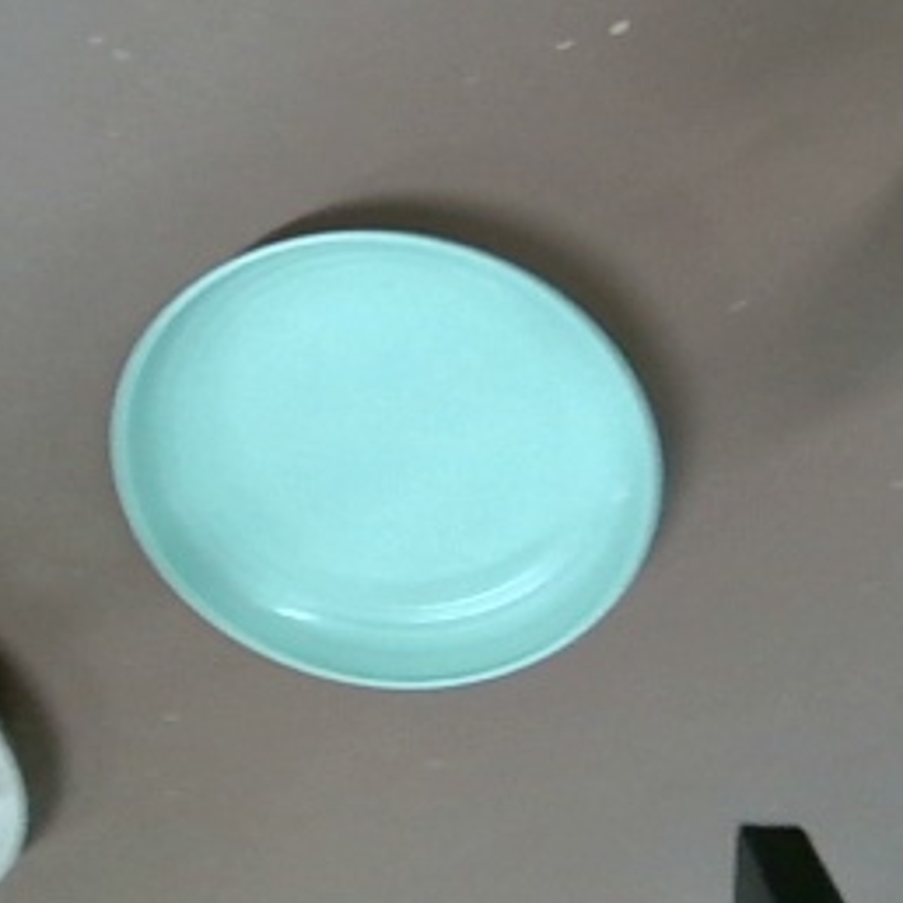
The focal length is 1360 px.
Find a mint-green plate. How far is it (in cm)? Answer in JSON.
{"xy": [386, 460], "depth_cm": 51.6}
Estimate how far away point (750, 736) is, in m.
0.574
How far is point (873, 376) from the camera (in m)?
0.483
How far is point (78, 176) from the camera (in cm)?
48.0
